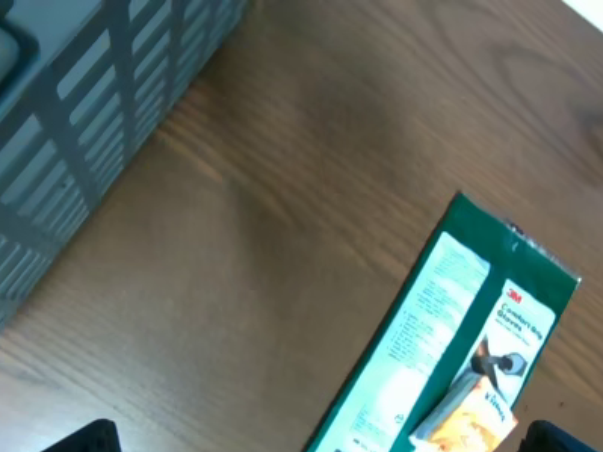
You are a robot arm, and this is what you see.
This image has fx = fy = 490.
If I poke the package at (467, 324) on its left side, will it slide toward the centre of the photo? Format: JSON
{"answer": "no"}
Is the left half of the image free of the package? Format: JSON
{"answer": "yes"}
